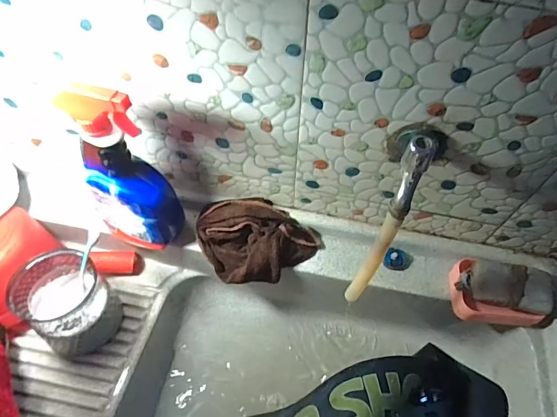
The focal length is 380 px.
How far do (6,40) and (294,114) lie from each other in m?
0.334

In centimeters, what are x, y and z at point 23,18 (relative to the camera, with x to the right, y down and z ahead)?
(-26.4, -19.9, 41.8)

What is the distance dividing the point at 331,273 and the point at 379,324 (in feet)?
0.595

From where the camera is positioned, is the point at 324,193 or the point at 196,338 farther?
the point at 196,338

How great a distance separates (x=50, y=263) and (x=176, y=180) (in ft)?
0.671

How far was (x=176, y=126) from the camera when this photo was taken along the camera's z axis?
0.510 metres

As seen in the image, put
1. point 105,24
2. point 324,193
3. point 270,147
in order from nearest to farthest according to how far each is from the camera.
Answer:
1. point 105,24
2. point 270,147
3. point 324,193

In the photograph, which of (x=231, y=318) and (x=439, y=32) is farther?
(x=231, y=318)

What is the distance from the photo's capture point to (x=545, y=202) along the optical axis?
0.469 metres

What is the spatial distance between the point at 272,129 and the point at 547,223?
391 mm

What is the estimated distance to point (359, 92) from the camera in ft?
1.299

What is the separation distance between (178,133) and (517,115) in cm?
40.2

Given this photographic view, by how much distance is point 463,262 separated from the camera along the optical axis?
0.558m

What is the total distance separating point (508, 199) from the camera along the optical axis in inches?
18.88

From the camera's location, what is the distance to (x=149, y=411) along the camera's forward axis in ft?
2.010

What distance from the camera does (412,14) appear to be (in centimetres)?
31.7

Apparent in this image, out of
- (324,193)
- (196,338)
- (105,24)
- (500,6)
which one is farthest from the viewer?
(196,338)

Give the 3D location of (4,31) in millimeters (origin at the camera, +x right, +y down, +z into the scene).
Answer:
(-300, -195, 442)

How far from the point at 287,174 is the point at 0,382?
43.3 cm

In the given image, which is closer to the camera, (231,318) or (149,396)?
(149,396)

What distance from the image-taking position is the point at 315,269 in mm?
586

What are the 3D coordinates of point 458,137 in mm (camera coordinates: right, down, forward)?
(199, -79, 414)

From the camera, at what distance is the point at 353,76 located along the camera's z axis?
1.249ft
